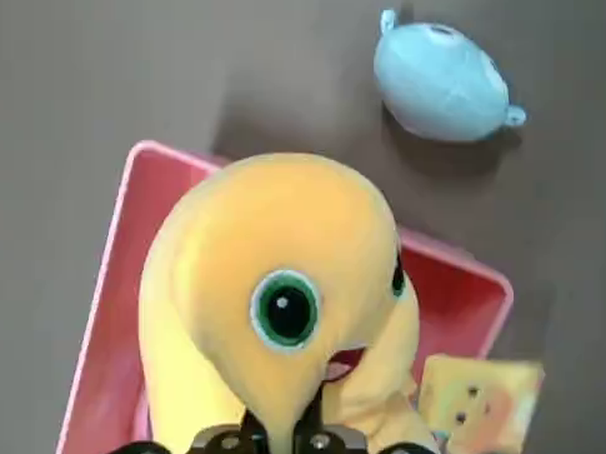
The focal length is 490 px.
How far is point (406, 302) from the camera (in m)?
0.155
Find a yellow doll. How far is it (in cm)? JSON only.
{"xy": [276, 293], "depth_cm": 13.8}
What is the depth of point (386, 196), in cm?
36.8
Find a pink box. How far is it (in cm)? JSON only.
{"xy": [465, 297], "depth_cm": 34.3}
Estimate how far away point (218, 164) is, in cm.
30.4
